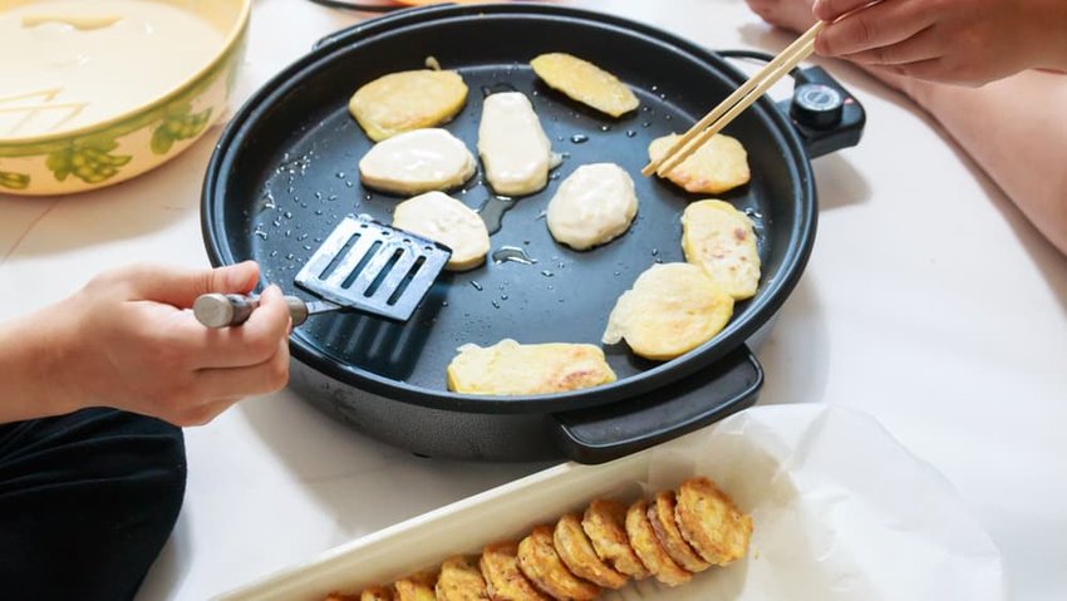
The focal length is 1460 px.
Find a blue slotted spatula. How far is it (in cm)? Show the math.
Location: (349, 275)
Opposite edges: (196, 315), (450, 250)
Apparent size = √((450 − 196)² + (315 − 250)²) = 262 px
True size ≈ 15.7 cm
Distance from the camera = focal length × true size / apparent size = 1460 × 15.7 / 262 = 87.5 cm
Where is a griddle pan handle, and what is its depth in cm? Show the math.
Location: (660, 410)
Opposite edges: (560, 448), (761, 375)
Apparent size = √((761 − 560)² + (448 − 375)²) = 214 px
True size ≈ 11.9 cm
Distance from the camera = focal length × true size / apparent size = 1460 × 11.9 / 214 = 81.2 cm
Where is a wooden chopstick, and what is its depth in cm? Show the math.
Location: (734, 103)
Opposite edges: (645, 176), (825, 25)
Apparent size = √((825 − 645)² + (176 − 25)²) = 235 px
True size ≈ 14.9 cm
Distance from the camera = focal length × true size / apparent size = 1460 × 14.9 / 235 = 92.6 cm
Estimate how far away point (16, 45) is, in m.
1.075
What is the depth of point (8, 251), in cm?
100.2
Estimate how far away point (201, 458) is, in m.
0.877
